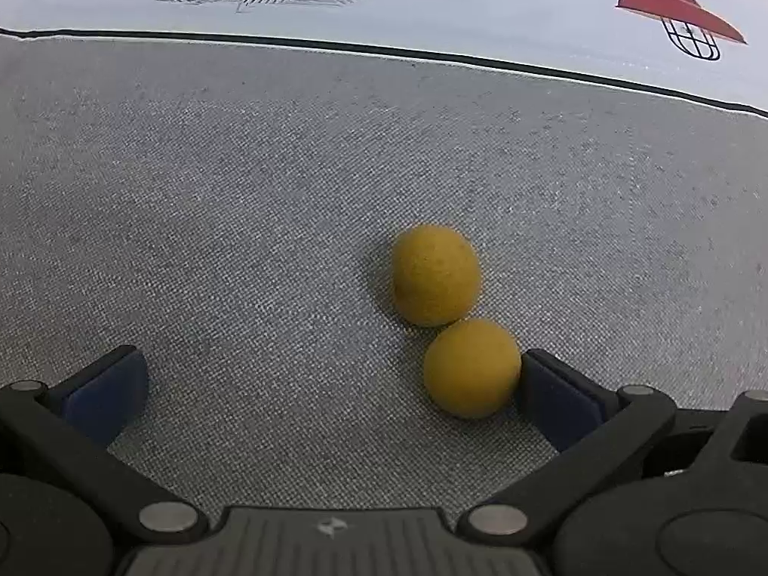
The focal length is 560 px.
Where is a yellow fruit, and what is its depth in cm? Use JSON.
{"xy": [471, 367], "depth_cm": 13.6}
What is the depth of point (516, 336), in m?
0.15
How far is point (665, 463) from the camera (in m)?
0.08
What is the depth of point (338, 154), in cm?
19.0
